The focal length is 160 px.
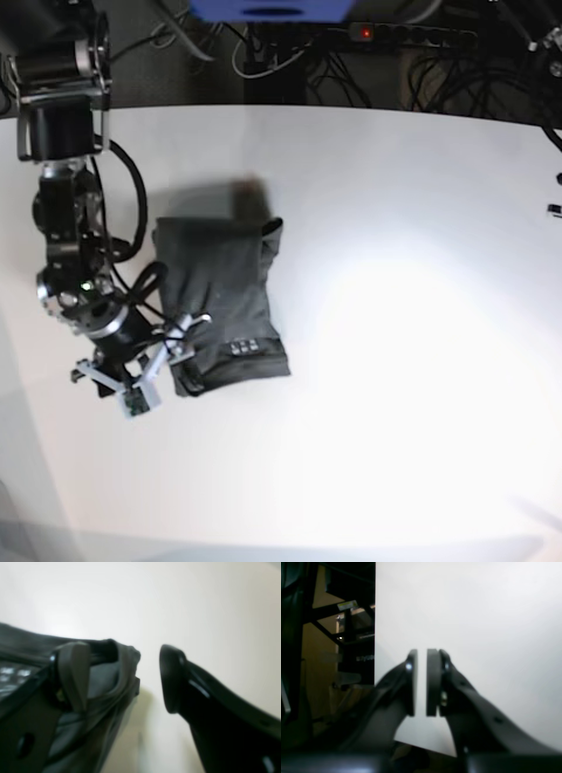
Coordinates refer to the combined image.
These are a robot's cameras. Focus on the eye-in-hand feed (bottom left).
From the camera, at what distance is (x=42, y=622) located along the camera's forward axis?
21.3cm

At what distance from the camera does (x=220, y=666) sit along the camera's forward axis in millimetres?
234

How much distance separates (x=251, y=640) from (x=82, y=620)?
0.250 m

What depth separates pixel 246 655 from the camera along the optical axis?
0.247 m

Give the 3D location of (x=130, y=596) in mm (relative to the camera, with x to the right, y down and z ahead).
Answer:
(-16, -109, 252)

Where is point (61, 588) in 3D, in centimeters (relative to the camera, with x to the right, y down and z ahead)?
(-12.1, -12.0, 23.7)

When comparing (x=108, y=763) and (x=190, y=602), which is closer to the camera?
(x=108, y=763)

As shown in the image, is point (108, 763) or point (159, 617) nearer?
point (108, 763)

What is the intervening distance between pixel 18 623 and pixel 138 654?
0.169 meters

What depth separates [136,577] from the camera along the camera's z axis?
0.882 feet

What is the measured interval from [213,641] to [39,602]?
0.258 meters

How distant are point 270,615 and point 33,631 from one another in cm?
36.2

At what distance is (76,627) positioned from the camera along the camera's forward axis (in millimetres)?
219

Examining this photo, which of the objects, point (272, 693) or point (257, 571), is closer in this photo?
point (272, 693)

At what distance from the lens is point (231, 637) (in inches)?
10.02

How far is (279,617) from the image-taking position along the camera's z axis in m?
0.283

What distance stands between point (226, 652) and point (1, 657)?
27.8cm

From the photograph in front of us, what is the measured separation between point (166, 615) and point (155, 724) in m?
0.157

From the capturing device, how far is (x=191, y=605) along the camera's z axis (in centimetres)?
26.5

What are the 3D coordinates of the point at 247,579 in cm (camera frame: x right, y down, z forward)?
(18.8, -15.6, 30.7)

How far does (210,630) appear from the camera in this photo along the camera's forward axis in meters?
0.253
